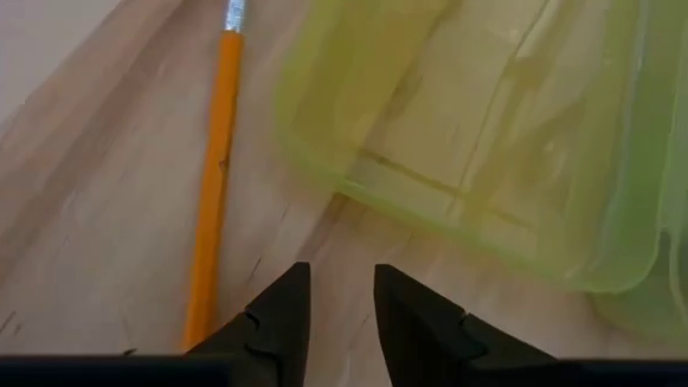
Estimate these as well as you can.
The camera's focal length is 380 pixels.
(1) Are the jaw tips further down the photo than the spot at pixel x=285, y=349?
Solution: no
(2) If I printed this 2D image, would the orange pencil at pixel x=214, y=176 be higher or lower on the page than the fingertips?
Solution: higher
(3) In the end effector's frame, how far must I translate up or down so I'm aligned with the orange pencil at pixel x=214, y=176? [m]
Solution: up 0.026
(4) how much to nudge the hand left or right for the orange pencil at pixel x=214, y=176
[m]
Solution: left 0.041
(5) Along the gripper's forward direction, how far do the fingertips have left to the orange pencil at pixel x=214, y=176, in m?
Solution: 0.022
